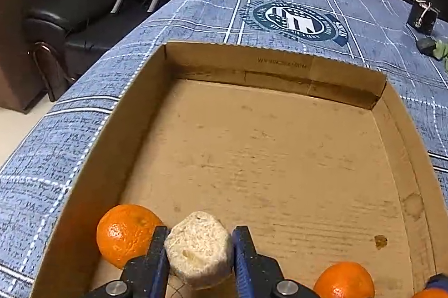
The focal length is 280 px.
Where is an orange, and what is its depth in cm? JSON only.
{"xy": [128, 233], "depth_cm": 12.2}
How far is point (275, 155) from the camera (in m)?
0.189
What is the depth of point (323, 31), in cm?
32.4
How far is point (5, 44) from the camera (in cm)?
99.7
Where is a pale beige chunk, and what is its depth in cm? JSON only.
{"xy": [198, 249], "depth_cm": 9.6}
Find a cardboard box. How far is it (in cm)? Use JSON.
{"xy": [276, 68], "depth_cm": 22.3}
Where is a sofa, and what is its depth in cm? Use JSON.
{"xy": [94, 27], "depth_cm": 105.8}
